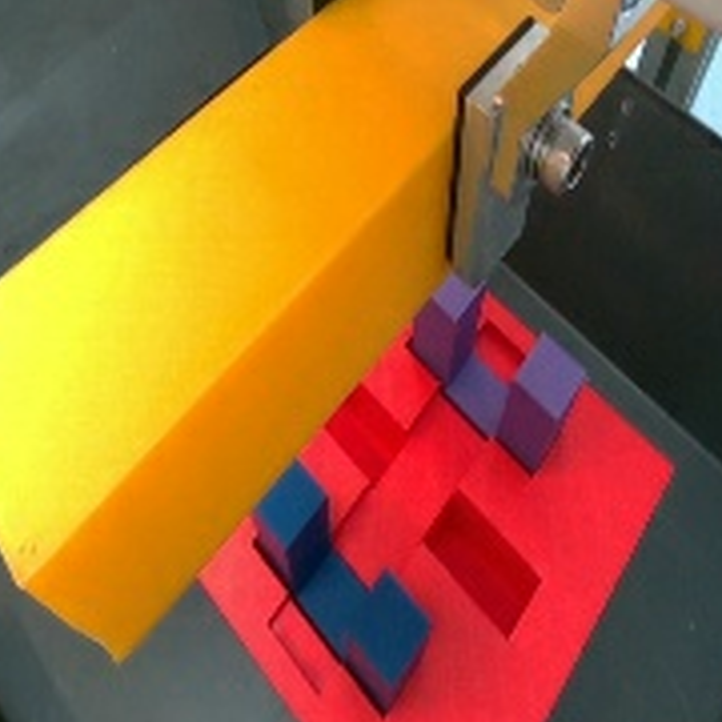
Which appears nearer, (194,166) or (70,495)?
(70,495)

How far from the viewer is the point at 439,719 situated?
332mm

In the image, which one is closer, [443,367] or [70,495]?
[70,495]

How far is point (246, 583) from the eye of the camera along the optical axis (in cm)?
36.0

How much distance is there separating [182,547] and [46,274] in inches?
1.67

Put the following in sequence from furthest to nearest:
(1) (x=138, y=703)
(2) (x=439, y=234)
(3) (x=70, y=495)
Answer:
(1) (x=138, y=703), (2) (x=439, y=234), (3) (x=70, y=495)

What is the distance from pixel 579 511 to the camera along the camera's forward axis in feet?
1.223

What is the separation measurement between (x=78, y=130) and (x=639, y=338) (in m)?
0.463

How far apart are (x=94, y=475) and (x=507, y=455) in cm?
32.4

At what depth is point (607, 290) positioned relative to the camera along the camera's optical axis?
0.441m

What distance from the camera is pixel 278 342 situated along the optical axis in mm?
105

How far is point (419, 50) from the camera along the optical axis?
12.7cm

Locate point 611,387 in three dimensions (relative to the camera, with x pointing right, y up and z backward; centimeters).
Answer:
(18.7, -1.4, -46.4)

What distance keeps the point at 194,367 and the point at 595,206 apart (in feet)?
1.235

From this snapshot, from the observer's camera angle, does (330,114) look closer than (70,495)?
No

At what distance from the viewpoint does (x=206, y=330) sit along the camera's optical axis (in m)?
0.100

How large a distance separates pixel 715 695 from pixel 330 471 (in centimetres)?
25.9

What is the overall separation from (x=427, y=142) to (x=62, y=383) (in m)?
0.070

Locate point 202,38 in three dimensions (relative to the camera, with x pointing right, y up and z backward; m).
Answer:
(-0.146, 0.224, -0.566)

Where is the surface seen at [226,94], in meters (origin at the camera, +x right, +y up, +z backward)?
(-0.026, 0.039, -0.121)

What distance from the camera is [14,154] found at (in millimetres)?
497

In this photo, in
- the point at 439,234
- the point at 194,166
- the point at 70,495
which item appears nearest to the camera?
the point at 70,495

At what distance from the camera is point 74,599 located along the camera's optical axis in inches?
3.80
